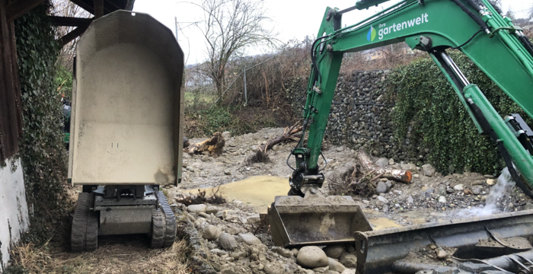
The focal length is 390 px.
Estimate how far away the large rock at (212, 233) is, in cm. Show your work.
Opposite edges: (202, 232), (221, 232)
Actual span ≈ 23.4 cm
Apparent span = 221 - 202 = 19 px
Depth = focal length · actual span / apparent span = 390 · 23.4 / 19 = 480.3 cm
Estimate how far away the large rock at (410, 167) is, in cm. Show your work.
Opposite edges: (400, 166), (417, 168)
Actual span ≈ 41.1 cm
Apparent span = √((417 - 400)² + (168 - 166)²) = 17 px
Depth = focal length · actual span / apparent span = 390 · 41.1 / 17 = 942.9 cm
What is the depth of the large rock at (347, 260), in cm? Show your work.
Opposite edges: (338, 259), (357, 259)
Actual span ≈ 22.4 cm
Apparent span = 357 - 338 = 19 px
Depth = focal length · actual span / apparent span = 390 · 22.4 / 19 = 459.8 cm
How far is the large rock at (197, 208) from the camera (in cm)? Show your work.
Opposite edges: (186, 208), (206, 207)
Actual span ≈ 33.9 cm
Apparent span = √((206 - 186)² + (208 - 207)²) = 20 px
Depth = focal length · actual span / apparent span = 390 · 33.9 / 20 = 661.0 cm
